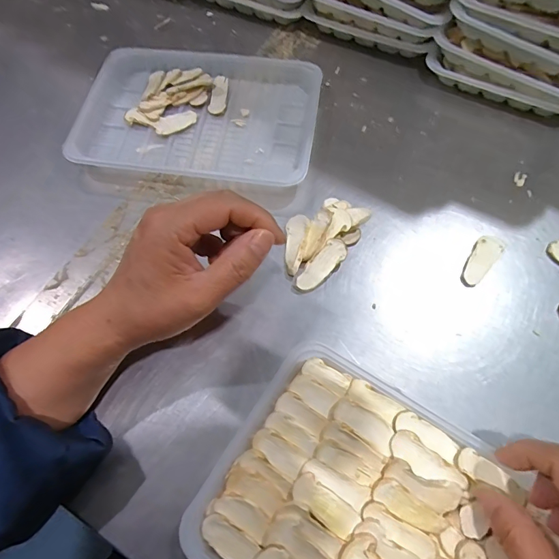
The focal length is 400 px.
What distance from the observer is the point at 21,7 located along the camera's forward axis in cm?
47.9

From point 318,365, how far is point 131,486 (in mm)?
159

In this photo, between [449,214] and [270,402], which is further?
[449,214]

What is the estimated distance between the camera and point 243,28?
48.3 cm

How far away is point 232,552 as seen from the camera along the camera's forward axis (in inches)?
9.79

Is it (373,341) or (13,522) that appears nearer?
(13,522)

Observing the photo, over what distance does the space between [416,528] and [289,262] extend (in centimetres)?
20.9

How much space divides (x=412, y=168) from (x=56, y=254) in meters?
0.346

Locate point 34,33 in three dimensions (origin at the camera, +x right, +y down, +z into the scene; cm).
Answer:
(-28.3, -28.5, 46.2)

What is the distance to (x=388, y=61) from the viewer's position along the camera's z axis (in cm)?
45.1

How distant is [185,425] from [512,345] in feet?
0.860

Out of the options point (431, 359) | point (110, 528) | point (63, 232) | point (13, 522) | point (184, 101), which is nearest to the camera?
point (13, 522)

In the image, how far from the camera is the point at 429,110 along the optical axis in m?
0.422

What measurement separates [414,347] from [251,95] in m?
0.308

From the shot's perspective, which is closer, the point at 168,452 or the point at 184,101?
the point at 168,452

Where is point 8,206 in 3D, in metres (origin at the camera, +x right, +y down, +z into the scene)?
(-0.261, -0.071, 0.385)

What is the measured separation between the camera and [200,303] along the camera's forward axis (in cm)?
24.7

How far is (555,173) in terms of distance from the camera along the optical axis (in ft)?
1.264

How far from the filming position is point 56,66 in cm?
45.6

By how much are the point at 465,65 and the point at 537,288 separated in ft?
0.779

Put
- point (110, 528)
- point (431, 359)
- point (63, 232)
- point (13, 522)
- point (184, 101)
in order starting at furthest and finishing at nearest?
point (184, 101)
point (63, 232)
point (431, 359)
point (110, 528)
point (13, 522)

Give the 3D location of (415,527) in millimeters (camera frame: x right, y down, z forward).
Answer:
(85, 154, 249)

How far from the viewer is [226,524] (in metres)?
0.250
